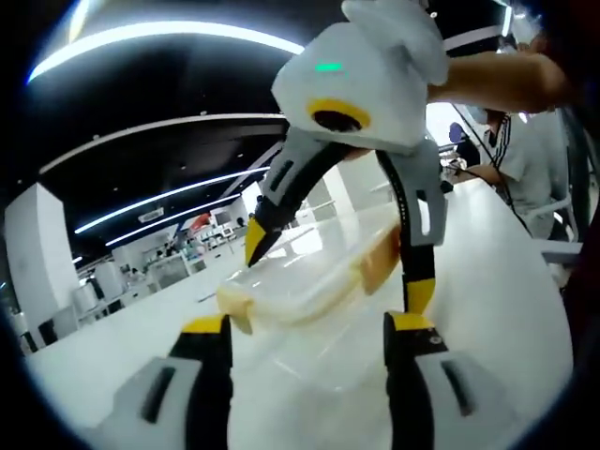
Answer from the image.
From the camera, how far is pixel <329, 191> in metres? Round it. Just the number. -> 4.4
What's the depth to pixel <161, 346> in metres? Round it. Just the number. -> 0.2
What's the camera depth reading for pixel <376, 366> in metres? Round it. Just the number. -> 0.1
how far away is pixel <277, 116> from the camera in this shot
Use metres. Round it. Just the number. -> 3.4
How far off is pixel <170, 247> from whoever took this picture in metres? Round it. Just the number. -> 5.0
